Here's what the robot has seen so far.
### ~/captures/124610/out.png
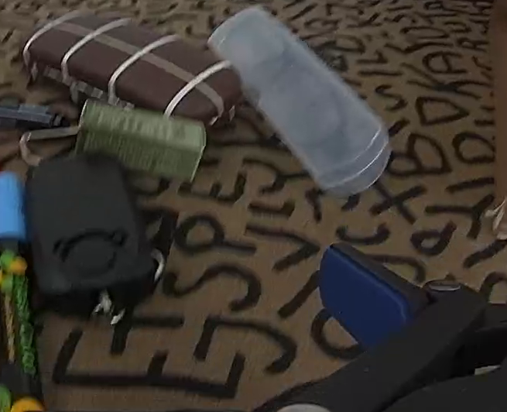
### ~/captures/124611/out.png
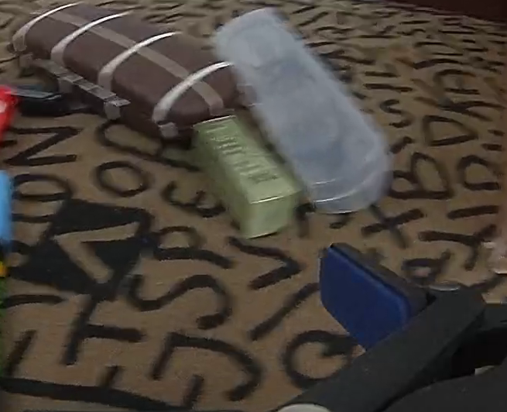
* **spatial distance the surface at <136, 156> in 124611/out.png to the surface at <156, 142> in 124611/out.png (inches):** 0.6
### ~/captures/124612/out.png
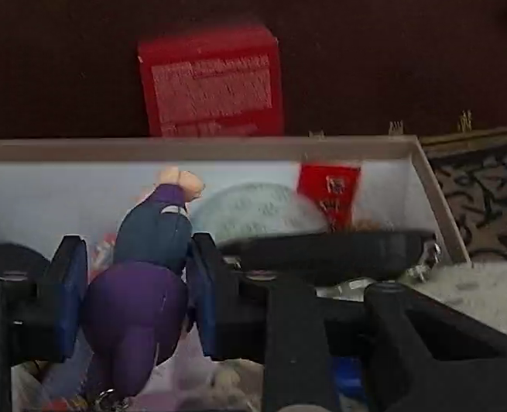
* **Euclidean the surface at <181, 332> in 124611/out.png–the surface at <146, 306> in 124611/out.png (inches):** 0.7
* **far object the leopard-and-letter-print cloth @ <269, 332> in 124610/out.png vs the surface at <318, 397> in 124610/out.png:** leopard-and-letter-print cloth @ <269, 332> in 124610/out.png
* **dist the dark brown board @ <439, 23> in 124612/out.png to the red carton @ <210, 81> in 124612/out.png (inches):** 8.5
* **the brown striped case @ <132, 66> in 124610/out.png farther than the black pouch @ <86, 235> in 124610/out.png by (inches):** 3.2
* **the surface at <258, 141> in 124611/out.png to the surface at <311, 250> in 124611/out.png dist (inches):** 2.9
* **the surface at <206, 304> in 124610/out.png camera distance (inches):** 9.4
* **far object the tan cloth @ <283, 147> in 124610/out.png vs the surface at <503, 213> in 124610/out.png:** tan cloth @ <283, 147> in 124610/out.png
